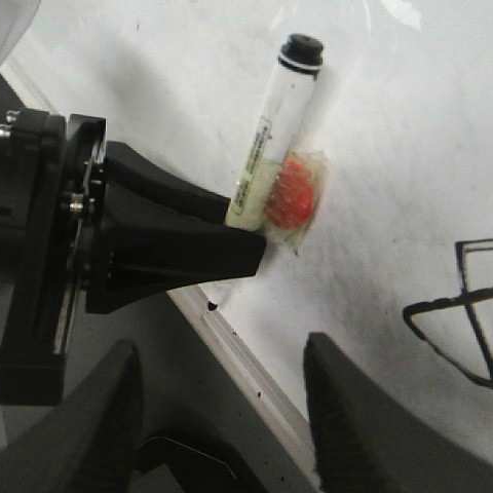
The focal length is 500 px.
To line the gripper up with the marker pen at pixel (298, 67), it needs to move 2.9 cm right.
For the arm to point straight at the marker pen at pixel (298, 67), its up/down shift in the gripper's own frame is 6.4 cm up.
The forward offset of the marker pen at pixel (298, 67) from the gripper's fingertips along the gripper's axis is 8.8 cm.
